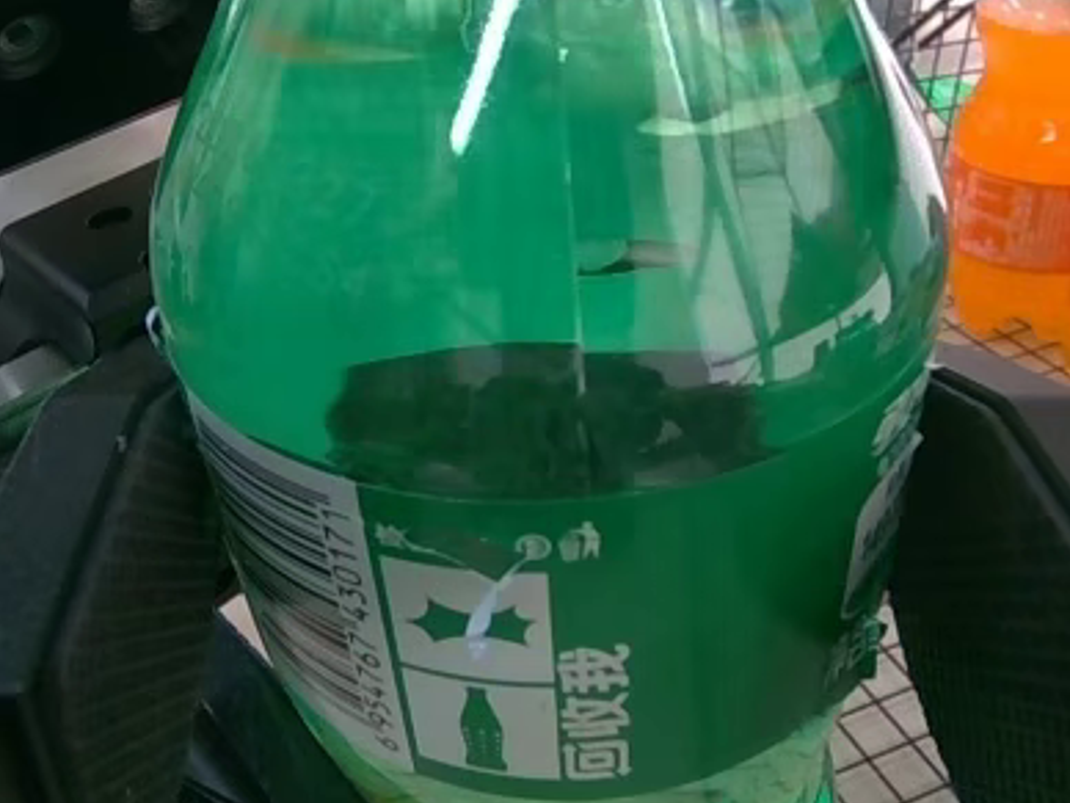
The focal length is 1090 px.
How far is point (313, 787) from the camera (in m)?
0.097
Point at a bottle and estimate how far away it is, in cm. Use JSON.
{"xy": [572, 426], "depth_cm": 6.2}
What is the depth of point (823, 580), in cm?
7.2
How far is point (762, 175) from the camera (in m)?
0.064
